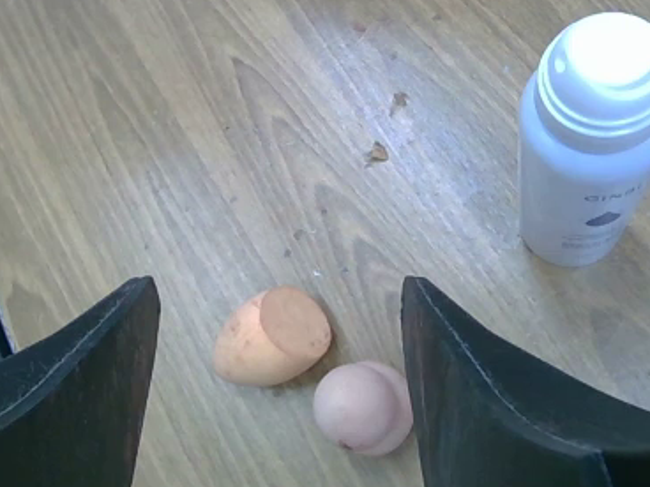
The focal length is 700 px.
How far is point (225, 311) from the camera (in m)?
0.340
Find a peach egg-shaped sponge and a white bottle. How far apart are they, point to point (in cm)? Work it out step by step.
Peach egg-shaped sponge: at (278, 332), depth ≈ 29.3 cm
White bottle: at (601, 103), depth ≈ 16.7 cm
Gap in the image plane ≈ 11.4 cm
Depth gap = 29.3 − 16.7 = 12.6 cm
Total distance = √(gap in the image plane² + depth gap²) = √(11.4² + 12.6²) = 17.0 cm
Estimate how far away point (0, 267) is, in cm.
38.6
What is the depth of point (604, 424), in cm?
7.1
